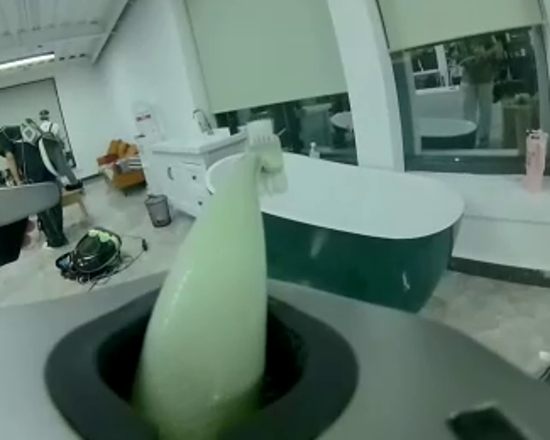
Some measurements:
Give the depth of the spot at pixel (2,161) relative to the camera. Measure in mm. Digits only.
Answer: 3462
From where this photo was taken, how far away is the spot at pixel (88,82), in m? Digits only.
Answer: 4.033
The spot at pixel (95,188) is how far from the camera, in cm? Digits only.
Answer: 395.6
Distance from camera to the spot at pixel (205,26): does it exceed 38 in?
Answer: yep
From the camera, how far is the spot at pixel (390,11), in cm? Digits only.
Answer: 101.2
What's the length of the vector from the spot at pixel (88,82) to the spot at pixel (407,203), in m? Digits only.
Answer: 6.160
